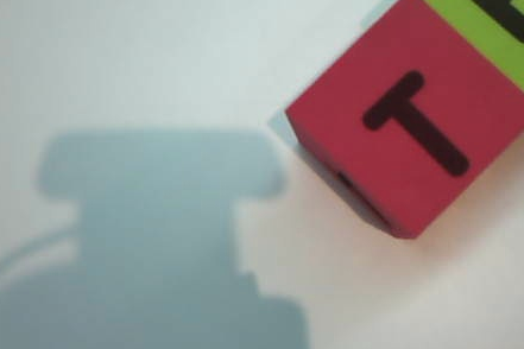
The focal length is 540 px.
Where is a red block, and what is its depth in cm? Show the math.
Position in the image: (411, 113)
Opposite edges: (346, 179), (474, 49)
Span in the image = √((474 - 346)² + (179 - 49)²) = 182 px
True span ≈ 4.9 cm
Depth = focal length · true span / span in the image = 540 · 4.9 / 182 = 14.5 cm
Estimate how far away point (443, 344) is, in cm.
18.5
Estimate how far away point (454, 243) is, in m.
0.19
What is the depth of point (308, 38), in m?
0.20
